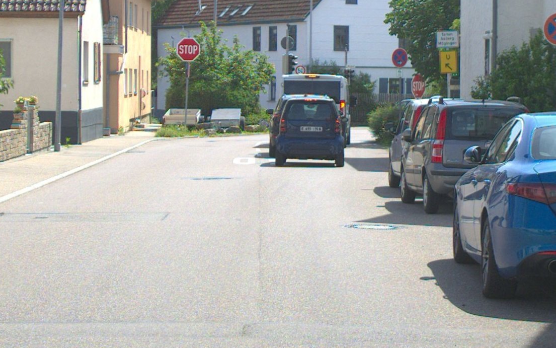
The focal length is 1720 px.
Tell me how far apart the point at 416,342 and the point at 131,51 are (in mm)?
54598

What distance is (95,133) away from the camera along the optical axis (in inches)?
2014

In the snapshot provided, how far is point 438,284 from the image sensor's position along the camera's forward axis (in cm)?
1457

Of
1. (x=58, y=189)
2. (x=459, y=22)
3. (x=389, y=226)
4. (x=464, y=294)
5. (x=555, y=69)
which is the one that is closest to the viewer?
(x=464, y=294)

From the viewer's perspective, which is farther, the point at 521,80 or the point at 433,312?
the point at 521,80

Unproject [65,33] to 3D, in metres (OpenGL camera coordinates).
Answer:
(-6.30, 4.15, -50.96)

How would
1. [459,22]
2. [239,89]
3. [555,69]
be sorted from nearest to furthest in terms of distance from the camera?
[555,69] < [459,22] < [239,89]

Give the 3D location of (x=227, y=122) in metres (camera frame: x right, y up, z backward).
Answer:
(-1.97, 2.01, -67.62)

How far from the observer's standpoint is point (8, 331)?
37.3 ft

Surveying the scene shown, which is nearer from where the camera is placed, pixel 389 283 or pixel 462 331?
pixel 462 331

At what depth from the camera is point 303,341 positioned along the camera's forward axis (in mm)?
10951

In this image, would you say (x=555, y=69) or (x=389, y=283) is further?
(x=555, y=69)

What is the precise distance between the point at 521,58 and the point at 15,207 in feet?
55.4

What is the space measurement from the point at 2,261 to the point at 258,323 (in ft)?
17.2

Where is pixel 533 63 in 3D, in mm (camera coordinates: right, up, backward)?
(5536, 2371, -37555)

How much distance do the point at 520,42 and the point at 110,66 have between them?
64.3 ft

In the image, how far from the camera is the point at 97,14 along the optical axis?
50535 mm

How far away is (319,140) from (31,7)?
616 inches

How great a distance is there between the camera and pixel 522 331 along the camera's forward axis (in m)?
11.6

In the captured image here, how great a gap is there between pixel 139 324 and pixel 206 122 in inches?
2269

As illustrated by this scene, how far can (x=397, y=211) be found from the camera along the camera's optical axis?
23.9 meters

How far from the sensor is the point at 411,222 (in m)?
21.8

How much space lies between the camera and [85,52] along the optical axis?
5097 centimetres
